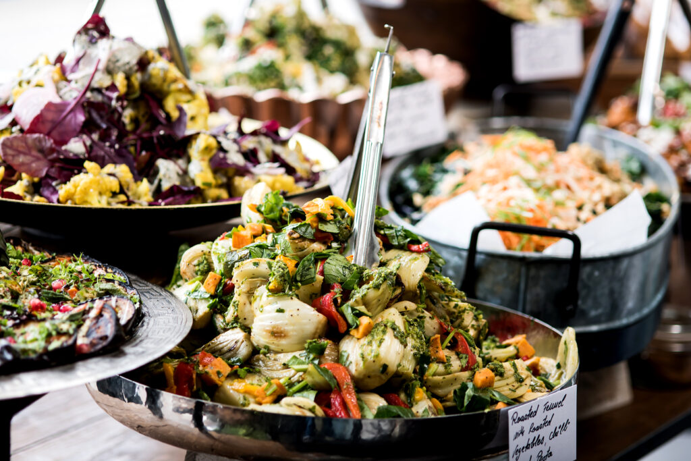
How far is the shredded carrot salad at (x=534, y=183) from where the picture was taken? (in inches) 55 inches
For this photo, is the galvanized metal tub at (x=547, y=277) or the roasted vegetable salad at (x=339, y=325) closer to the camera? The roasted vegetable salad
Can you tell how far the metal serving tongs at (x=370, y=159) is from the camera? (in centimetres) 92 centimetres
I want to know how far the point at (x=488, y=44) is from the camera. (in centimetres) 208 centimetres
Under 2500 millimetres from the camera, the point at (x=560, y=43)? Yes
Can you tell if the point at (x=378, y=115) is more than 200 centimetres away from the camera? No
